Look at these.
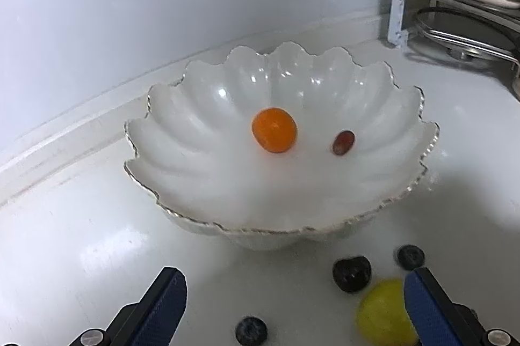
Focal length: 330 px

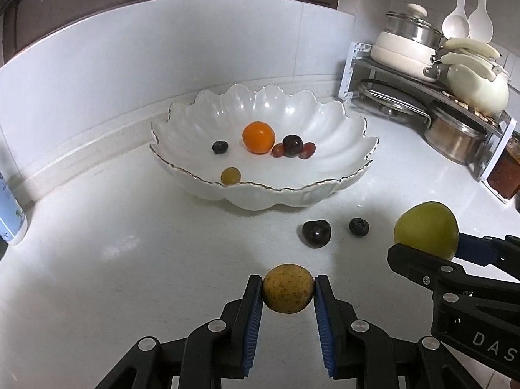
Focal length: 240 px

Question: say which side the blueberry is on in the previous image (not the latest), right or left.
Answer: Right.

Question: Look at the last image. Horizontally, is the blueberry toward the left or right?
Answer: Right.

